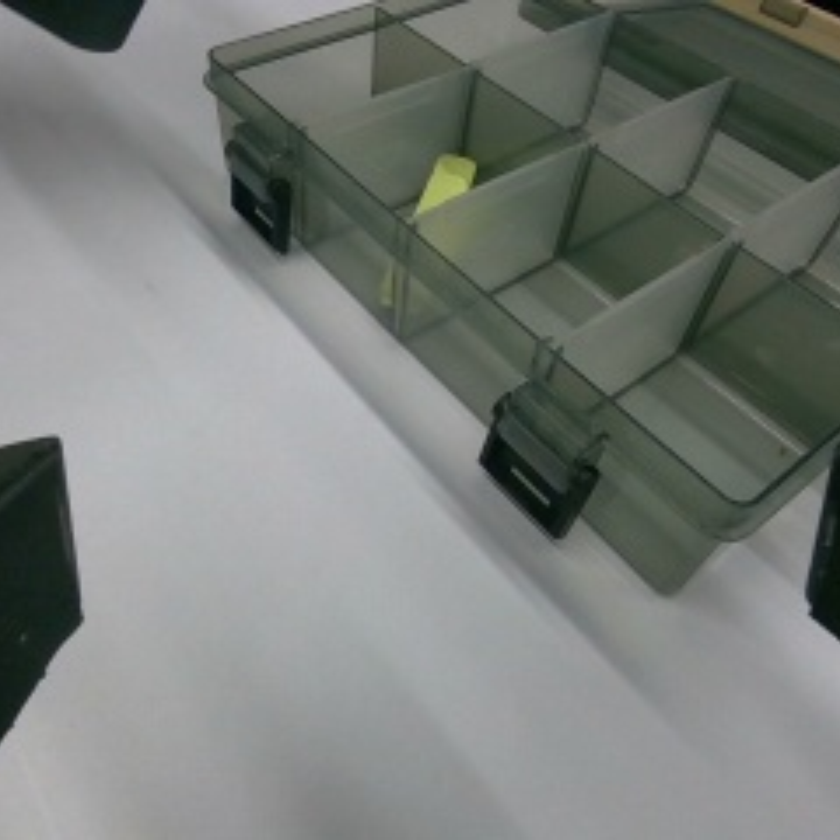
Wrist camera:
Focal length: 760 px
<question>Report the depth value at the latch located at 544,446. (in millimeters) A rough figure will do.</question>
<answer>161</answer>
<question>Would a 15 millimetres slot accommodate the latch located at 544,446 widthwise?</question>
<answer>no</answer>
